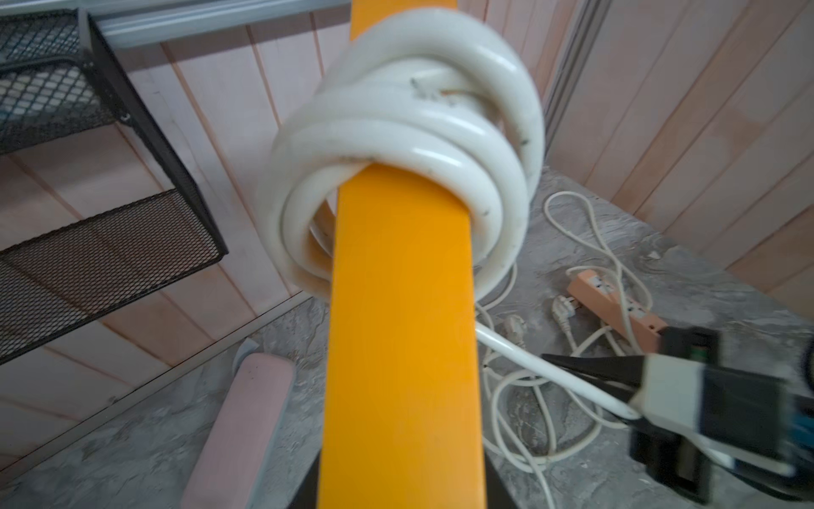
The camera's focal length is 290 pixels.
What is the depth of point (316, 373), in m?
0.41
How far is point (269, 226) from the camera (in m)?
0.07
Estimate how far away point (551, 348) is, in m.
0.43
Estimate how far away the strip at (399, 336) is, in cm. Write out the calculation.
True span ≈ 2.9 cm
Opposite edges: (330, 336), (474, 336)
Apparent span = 474 - 330 = 144 px
Depth = focal length · true span / apparent span = 290 · 2.9 / 144 = 5.8 cm
